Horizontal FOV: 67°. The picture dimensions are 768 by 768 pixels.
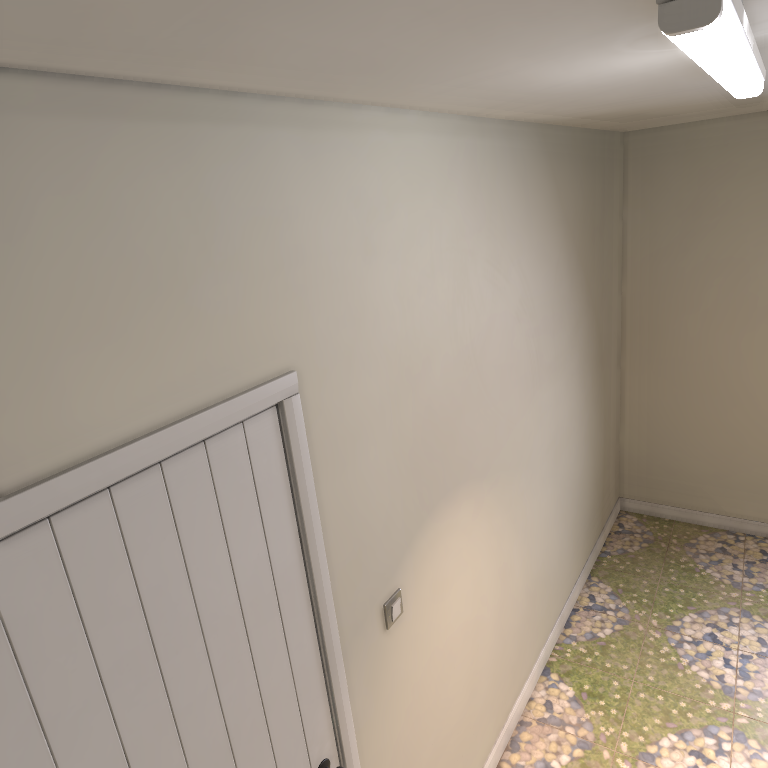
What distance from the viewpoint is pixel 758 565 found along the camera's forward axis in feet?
11.705

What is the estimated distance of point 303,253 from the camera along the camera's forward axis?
4.165 feet

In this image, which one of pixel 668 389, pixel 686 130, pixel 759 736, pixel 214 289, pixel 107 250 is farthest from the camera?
pixel 668 389

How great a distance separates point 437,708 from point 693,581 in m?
2.232

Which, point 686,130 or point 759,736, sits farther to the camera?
point 686,130

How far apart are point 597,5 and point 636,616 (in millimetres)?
3275

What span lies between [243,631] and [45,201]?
0.885m

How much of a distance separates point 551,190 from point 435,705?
2.105 m

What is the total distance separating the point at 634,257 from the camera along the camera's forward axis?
3.737m

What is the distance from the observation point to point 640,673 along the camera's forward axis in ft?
9.523

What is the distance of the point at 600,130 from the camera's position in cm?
312.6

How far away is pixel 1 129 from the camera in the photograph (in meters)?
0.768

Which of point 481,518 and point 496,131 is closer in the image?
point 496,131

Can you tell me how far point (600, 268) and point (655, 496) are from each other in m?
1.806

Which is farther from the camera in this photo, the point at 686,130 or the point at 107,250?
the point at 686,130

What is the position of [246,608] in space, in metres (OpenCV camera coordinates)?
(-0.286, 0.468, 1.215)

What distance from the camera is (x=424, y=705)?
6.335 feet

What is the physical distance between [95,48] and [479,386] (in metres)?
1.591

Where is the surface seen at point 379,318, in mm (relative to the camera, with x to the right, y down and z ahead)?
(-12, -172, 1532)

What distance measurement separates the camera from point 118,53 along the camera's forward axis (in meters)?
0.763

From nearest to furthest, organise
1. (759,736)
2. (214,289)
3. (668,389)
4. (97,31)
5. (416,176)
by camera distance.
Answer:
(97,31), (214,289), (416,176), (759,736), (668,389)

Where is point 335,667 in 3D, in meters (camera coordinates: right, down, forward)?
(-0.122, 0.715, 1.470)

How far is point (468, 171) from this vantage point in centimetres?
188.7
